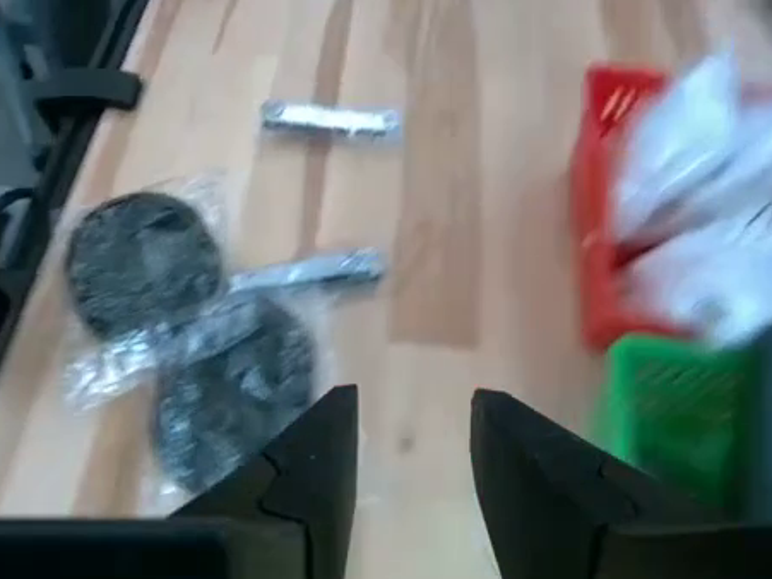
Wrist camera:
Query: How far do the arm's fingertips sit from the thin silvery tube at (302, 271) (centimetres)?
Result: It measures 18.4 cm.
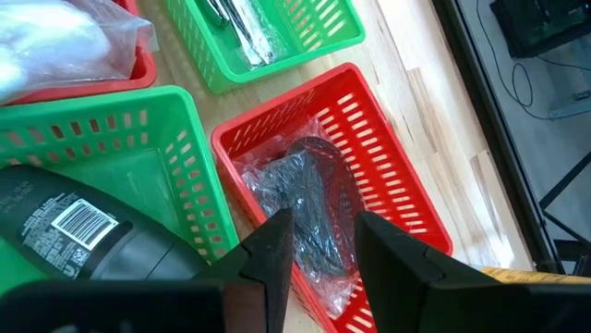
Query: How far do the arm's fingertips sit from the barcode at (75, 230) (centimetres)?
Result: It measures 10.9 cm.
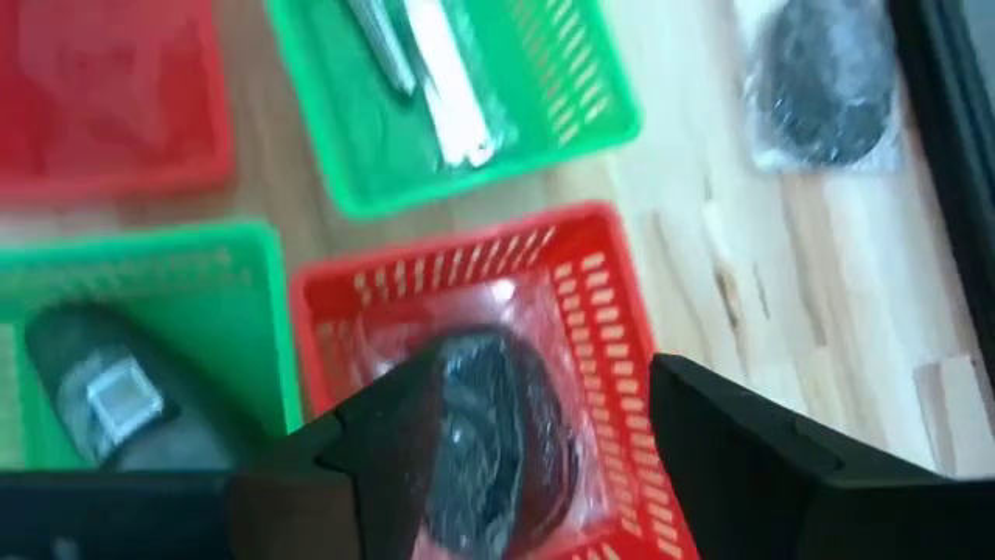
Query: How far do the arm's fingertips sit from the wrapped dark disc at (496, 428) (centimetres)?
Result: It measures 8.5 cm.
